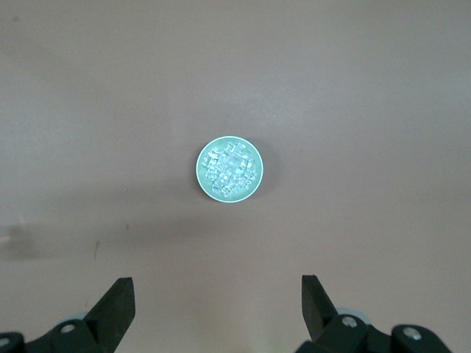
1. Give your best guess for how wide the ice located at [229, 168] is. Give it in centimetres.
10.9
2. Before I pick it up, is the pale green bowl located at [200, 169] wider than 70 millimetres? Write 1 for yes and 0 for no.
1
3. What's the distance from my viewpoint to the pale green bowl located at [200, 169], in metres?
0.586
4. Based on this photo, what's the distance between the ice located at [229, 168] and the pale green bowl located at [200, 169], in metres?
0.061
